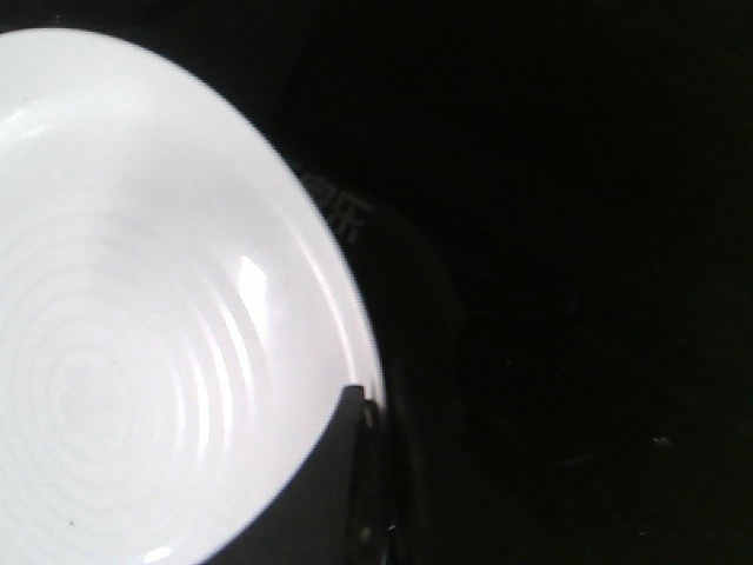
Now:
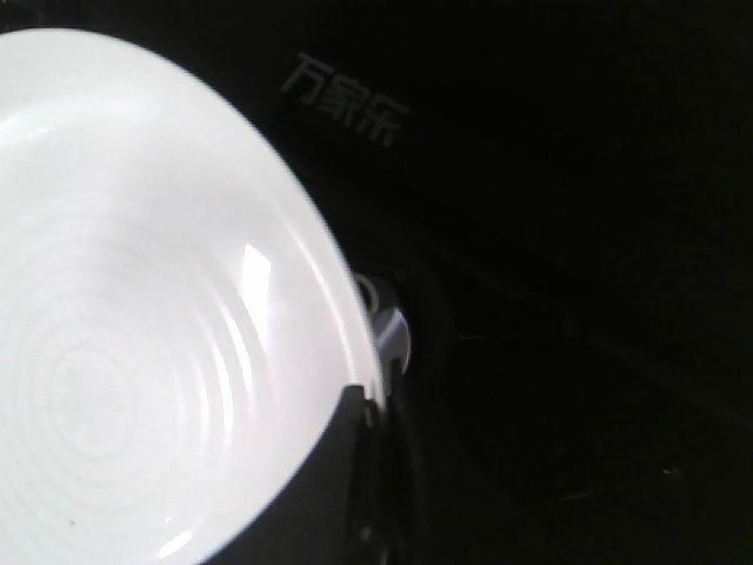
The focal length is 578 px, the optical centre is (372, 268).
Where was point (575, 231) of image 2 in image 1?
[523, 335]
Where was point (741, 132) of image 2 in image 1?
[680, 250]
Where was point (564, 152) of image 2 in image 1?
[514, 259]
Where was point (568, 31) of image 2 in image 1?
[521, 144]
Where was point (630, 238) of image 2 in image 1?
[573, 345]
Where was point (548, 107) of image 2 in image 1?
[500, 216]
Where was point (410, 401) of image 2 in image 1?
on the gripper
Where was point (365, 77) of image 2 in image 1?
[331, 174]
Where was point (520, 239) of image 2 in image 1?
[472, 340]
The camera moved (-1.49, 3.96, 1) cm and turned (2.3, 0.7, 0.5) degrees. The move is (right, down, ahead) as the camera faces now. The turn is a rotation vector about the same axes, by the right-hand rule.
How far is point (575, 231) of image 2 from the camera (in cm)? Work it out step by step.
Match in image 1: (523, 335)
Lens distortion: small
With the camera's turn undone = (523, 335) rotated by (-2.3, -0.7, -0.5) degrees = (517, 357)
Parallax in y = 357 − 231 = 126 px
Pixels from centre = 357 − 268 = 89 px
Depth = (focal length × move down − pixels from centre × move ahead) ÷ parallax = (578 × 3.96 − 89 × 1) ÷ 126 = (2288.88 − 89) ÷ 126 = 2199.88 ÷ 126 = 17.5 cm
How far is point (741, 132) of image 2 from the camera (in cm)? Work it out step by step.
Match in image 1: (680, 250)
Lens distortion: small
With the camera's turn undone = (680, 250) rotated by (-2.3, -0.7, -0.5) degrees = (671, 271)
Parallax in y = 271 − 132 = 139 px
Pixels from centre = 271 − 268 = 3 px
Depth = (focal length × move down − pixels from centre × move ahead) ÷ parallax = (578 × 3.96 − 3 × 1) ÷ 139 = (2288.88 − 3) ÷ 139 = 2285.88 ÷ 139 = 16.4 cm
